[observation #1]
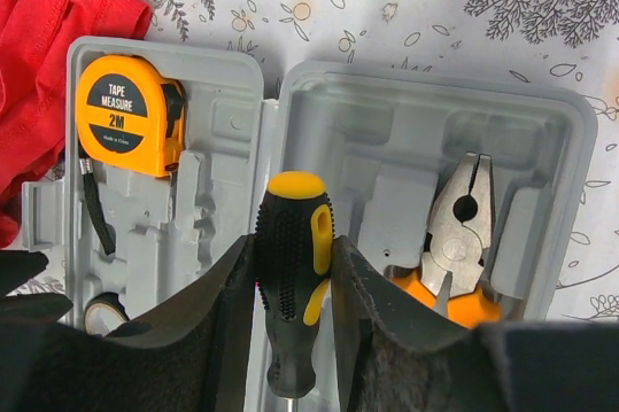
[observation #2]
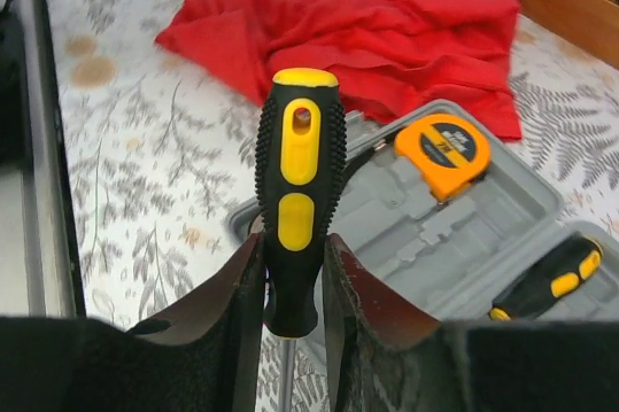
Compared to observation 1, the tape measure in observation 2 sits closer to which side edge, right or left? Right.
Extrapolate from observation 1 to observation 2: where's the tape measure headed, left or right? Right.
